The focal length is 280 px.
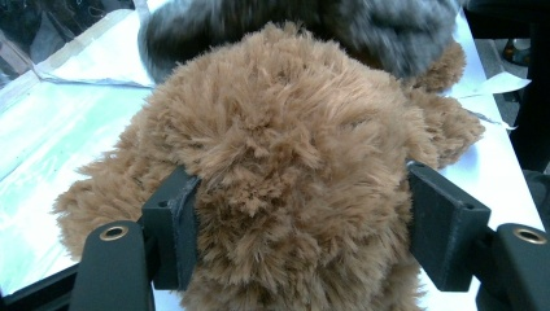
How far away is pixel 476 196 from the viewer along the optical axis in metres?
0.19

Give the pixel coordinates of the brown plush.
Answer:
(292, 130)

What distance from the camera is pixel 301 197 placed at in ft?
0.23

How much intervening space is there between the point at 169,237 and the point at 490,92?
31.0 centimetres

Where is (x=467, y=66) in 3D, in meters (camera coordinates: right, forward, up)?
(0.200, 0.290, 0.093)

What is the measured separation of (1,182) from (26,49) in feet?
0.56

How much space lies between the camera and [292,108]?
74 millimetres

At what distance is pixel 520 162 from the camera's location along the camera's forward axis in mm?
432

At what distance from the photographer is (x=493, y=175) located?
0.667 ft

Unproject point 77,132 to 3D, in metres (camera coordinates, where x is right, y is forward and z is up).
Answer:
(-0.197, 0.277, 0.023)

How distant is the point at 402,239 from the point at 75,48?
1.516ft

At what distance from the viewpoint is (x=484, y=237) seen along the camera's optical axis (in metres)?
0.06

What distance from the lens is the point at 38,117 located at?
30.0 centimetres

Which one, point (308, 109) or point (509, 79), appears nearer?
point (308, 109)

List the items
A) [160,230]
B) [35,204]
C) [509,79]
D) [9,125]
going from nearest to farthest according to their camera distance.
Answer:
[160,230] → [35,204] → [509,79] → [9,125]

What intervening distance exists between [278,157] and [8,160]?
31.6cm

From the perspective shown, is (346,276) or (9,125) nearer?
(346,276)

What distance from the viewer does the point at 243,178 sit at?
71 mm
